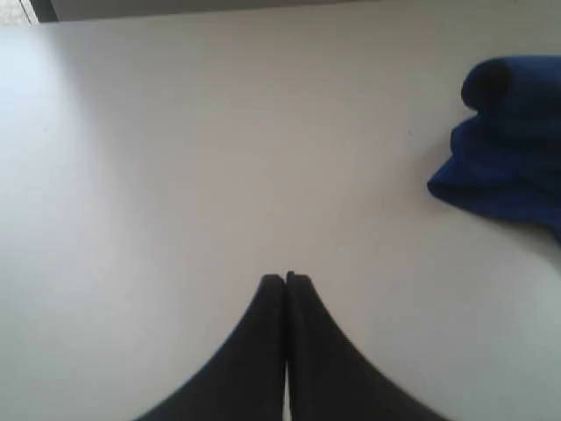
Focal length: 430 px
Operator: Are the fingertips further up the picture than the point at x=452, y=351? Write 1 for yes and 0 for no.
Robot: 1
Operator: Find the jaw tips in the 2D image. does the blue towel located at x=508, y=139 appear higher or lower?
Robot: higher
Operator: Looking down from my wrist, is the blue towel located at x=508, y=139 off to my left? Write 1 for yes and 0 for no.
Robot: 0
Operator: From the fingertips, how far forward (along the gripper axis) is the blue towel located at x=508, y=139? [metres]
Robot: 0.218 m
